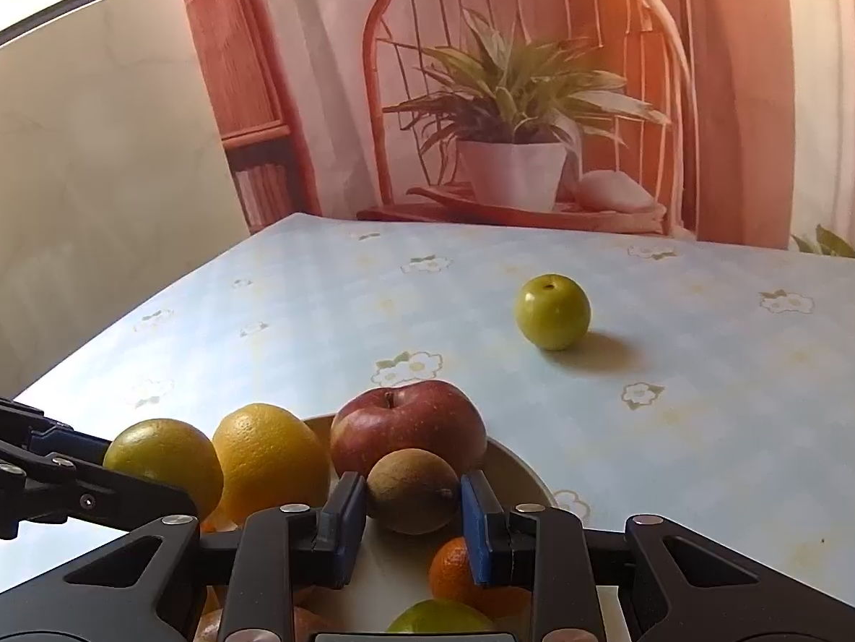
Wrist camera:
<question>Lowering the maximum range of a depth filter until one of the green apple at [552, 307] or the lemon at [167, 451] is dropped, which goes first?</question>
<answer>The green apple.</answer>
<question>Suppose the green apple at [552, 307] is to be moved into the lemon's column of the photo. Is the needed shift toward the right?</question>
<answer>No.</answer>
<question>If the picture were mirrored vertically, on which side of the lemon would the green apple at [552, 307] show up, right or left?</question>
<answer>Right.</answer>
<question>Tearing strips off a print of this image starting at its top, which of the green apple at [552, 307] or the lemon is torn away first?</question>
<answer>The green apple.</answer>
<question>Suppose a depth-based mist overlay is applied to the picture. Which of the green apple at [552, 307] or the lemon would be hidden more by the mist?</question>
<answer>The green apple.</answer>
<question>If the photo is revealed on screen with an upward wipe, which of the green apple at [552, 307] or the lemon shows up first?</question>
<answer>The lemon.</answer>
